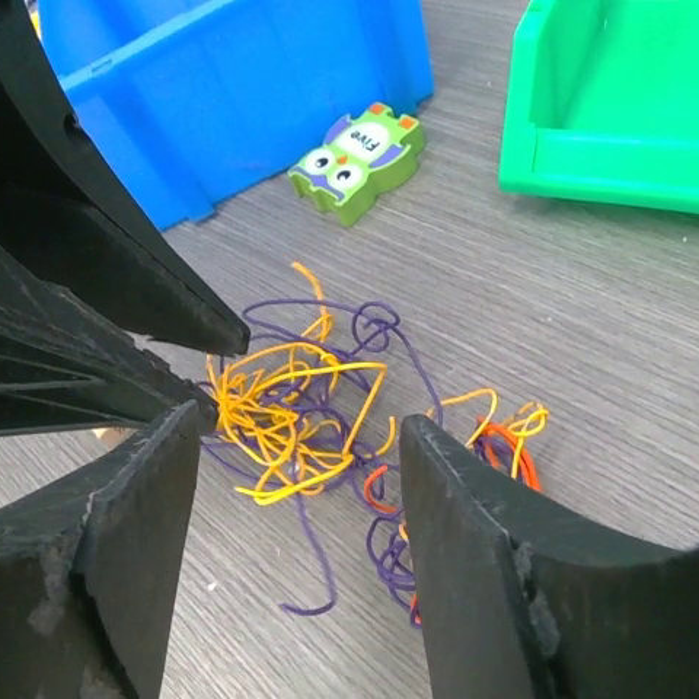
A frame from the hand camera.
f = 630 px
1. To bring the green owl toy @ (363, 163) to the blue bin @ (213, 83), is the motion to the right or to the left in the image?
Left.
2. Is the 200 millimetres finger gap too small to fit the green owl toy @ (363, 163)? True or false?
False.
3. Which horizontal direction does the blue bin @ (213, 83) take toward the green bin @ (680, 95) in this image, right or left?
Right.
